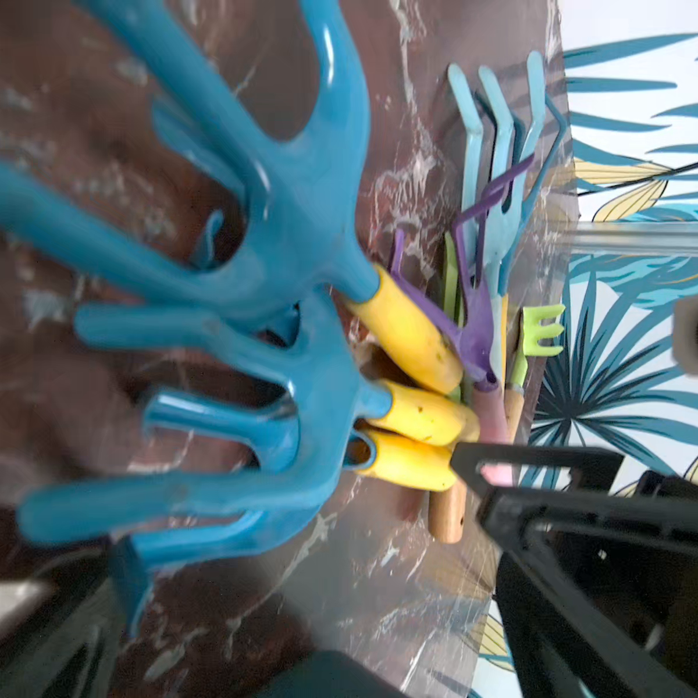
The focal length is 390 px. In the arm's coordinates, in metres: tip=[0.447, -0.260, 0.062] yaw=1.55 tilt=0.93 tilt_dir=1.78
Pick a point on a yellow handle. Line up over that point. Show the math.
Yellow handle: pixel (395, 321)
Spot straight below the gripper: (230, 516)
Offset right in the image ≈ 0.072 m
Offset up in the image ≈ 0.043 m
Image right, in the arm's axes = (cos(yaw), sin(yaw)) = (cos(1.55), sin(1.55)) = (0.021, 1.000)
Image up, in the arm's axes = (-sin(yaw), cos(yaw)) = (-1.000, 0.021)
Move = offset right × image right + offset up × image up = 0.072 × (0.021, 1.000) + 0.043 × (-1.000, 0.021) = (-0.041, 0.073) m
Goal = tip + move = (0.447, -0.260) + (-0.041, 0.073) = (0.406, -0.187) m
Distance to move = √((-0.041)² + 0.073²) = 0.084 m
Lined up before the move (within 0.02 m)? 0.084 ≥ 0.02, so no
